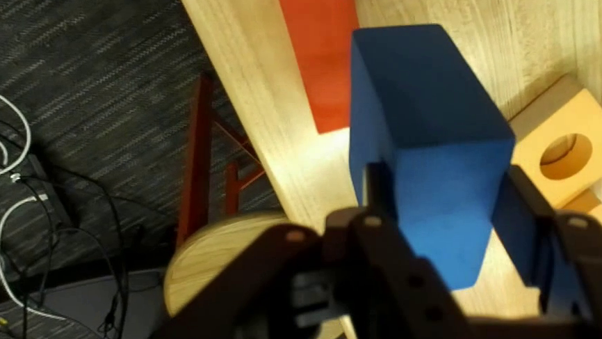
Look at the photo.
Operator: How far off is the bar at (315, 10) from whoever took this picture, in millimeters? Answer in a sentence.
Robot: The bar at (315, 10) appears at a camera distance of 254 millimeters.
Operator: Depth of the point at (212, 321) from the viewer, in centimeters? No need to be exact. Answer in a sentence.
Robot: The z-distance from the camera to the point at (212, 321) is 9 centimeters.
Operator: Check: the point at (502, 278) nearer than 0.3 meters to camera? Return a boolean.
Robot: False
